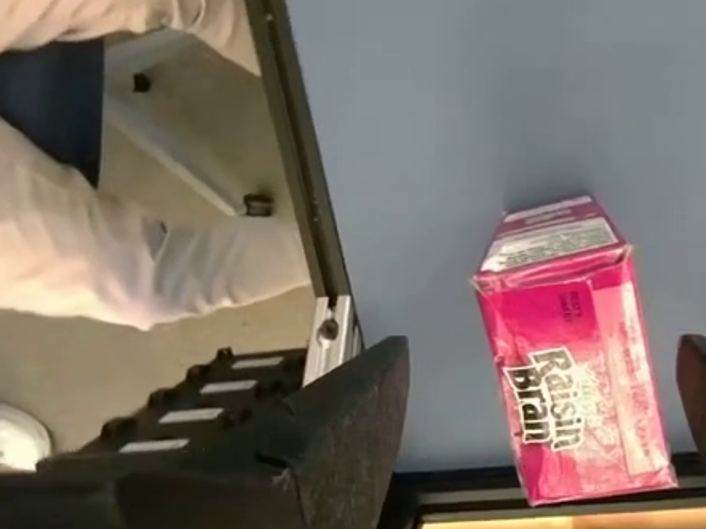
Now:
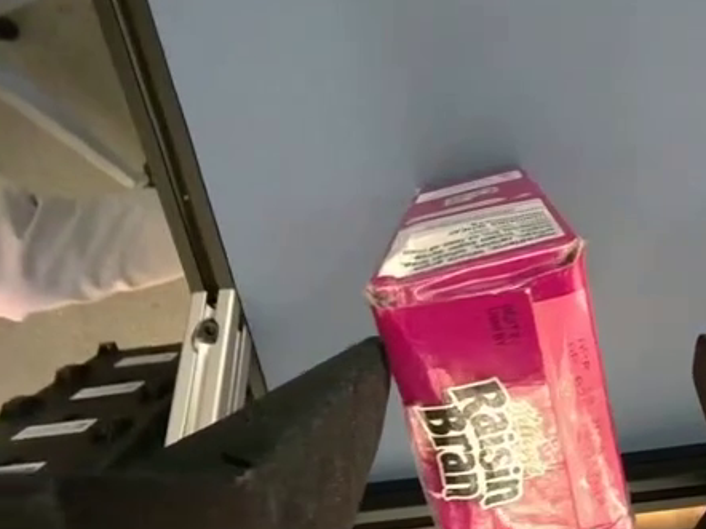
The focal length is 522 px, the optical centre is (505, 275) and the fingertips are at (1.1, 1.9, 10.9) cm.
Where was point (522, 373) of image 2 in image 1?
[583, 344]
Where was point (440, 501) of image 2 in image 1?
[520, 444]
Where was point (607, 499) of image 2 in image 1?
[651, 451]
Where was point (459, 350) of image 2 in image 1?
[538, 325]
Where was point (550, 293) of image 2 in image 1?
[605, 284]
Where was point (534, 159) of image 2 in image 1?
[601, 187]
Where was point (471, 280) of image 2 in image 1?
[548, 273]
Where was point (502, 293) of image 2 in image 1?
[570, 283]
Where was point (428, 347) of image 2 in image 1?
[516, 322]
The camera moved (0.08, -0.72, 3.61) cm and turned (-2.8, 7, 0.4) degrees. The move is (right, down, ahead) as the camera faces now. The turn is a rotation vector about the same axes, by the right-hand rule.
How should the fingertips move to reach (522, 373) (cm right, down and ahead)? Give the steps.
Match in image 1: (583, 344)
Lens distortion: small
Corrected for the turn = (583, 344) rotated by (2.8, -7, -0.4) degrees = (519, 317)
Parallax in y = 317 - 373 = -56 px
Pixels from centre = 317 - 275 = 42 px
Depth = (focal length * move down - pixels from centre * move ahead) / parallax = (522 * (-0.72) - 42 * 3.61) / (-56) = (-375.84 - 151.62) / (-56) = -527.46 / (-56) = 9.4 cm
Right of the camera = (x - centre x) * depth / focal length = (522 - 505) * 9.4 / 522 = 0.3 cm
Down from the camera = (y - centre y) * depth / focal length = (373 - 275) * 9.4 / 522 = 1.8 cm
Offset = (right, down, depth) - fingertips = (0.3, 1.8, 9.4) - (1.1, 1.9, 10.9) = (-0.8, -0.1, -1.5) cm
Between the fingers? yes
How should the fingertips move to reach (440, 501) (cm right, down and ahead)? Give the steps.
Match in image 1: (520, 444)
Lens distortion: small
Corrected for the turn = (520, 444) rotated by (2.8, -7, -0.4) degrees = (457, 417)
Parallax in y = 417 - 501 = -84 px
Pixels from centre = 417 - 275 = 142 px
Depth = (focal length * move down - pixels from centre * move ahead) / parallax = (522 * (-0.72) - 142 * 3.61) / (-84) = (-375.84 - 512.62) / (-84) = -888.46 / (-84) = 10.6 cm
Right of the camera = (x - centre x) * depth / focal length = (440 - 505) * 10.6 / 522 = -1.3 cm
Down from the camera = (y - centre y) * depth / focal length = (501 - 275) * 10.6 / 522 = 4.6 cm
Offset = (right, down, depth) - fingertips = (-1.3, 4.6, 10.6) - (1.1, 1.9, 10.9) = (-2.4, 2.7, -0.3) cm
Between the fingers? no
